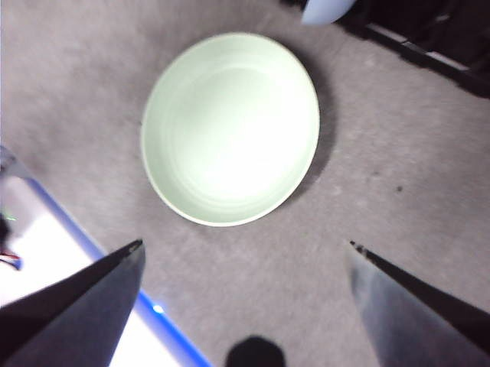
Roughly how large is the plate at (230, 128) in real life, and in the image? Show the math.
Actual size ≈ 19.6 cm
Edges: (230, 34), (230, 225)
Apparent size = 225 − 34 = 191 px
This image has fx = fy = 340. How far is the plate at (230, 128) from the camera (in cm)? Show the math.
Distance from the camera = focal length × actual size ÷ apparent size = 340 × 19.6 ÷ 191 = 34.9 cm
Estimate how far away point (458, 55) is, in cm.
28.8
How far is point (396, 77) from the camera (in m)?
0.319
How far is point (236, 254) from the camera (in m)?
0.362
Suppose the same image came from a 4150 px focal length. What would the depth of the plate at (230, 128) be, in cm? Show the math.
Distance from the camera = focal length × actual size ÷ apparent size = 4150 × 19.6 ÷ 191 = 425.9 cm
